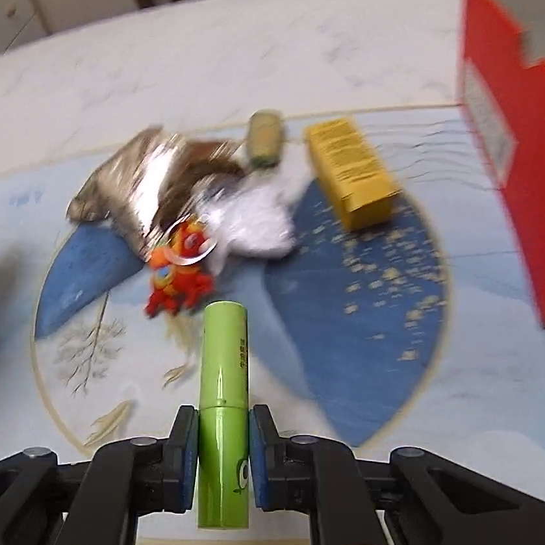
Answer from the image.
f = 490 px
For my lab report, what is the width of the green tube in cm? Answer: 1.4 centimeters
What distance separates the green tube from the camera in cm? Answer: 15.1 centimeters
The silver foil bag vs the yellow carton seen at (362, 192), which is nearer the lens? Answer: the yellow carton
